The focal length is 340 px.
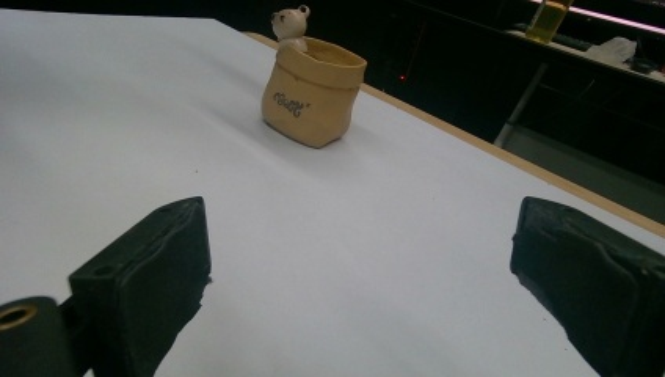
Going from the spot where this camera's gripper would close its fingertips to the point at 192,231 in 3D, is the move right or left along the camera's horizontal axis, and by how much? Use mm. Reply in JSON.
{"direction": "left", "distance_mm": 41}

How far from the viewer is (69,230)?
0.578 feet

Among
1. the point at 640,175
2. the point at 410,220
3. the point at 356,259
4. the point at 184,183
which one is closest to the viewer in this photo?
the point at 356,259

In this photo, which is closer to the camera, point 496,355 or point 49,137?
point 496,355

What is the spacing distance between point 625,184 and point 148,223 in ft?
5.970

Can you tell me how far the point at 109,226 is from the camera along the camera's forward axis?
7.24 inches

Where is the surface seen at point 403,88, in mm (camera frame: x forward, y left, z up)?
(1887, -399, 551)

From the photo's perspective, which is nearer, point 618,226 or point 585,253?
point 585,253

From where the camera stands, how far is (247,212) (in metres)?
0.219

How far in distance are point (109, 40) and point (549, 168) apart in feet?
5.536

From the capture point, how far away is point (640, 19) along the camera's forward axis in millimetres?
1180

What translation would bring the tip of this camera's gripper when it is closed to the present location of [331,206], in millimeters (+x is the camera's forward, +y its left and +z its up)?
(132, 9, -6)

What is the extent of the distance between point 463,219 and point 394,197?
5.8 centimetres

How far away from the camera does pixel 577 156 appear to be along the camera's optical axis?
1461 mm

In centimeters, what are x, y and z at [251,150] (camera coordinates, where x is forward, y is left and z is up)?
(28.4, 6.6, 3.2)

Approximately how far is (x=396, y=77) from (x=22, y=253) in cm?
194.6

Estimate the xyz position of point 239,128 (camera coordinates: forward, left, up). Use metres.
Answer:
(0.309, 0.084, 0.055)

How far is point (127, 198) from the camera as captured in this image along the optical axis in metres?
0.205

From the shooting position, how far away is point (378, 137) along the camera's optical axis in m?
0.364

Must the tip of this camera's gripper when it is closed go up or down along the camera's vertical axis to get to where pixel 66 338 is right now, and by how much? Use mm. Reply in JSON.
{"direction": "down", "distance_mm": 16}

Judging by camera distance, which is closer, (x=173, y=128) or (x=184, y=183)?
(x=184, y=183)

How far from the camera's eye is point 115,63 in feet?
1.185

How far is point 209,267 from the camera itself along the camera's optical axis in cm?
8.9

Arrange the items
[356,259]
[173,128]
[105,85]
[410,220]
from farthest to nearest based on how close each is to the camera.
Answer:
1. [105,85]
2. [173,128]
3. [410,220]
4. [356,259]

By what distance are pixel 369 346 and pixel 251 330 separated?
0.056m

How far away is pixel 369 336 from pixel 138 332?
0.416 feet

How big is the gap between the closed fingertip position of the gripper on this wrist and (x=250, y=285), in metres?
0.091
